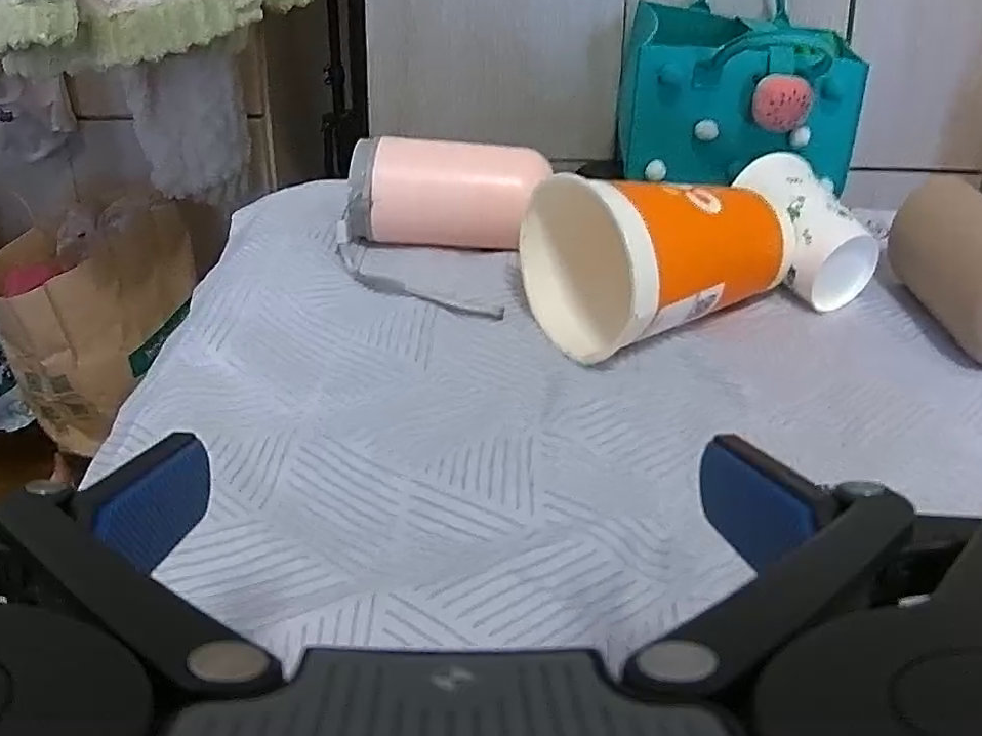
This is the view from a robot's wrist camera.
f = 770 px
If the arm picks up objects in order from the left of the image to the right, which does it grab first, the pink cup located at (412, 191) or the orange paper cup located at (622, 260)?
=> The pink cup.
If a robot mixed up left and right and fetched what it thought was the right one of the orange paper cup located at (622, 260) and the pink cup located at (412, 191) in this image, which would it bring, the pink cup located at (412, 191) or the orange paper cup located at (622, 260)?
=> The pink cup.
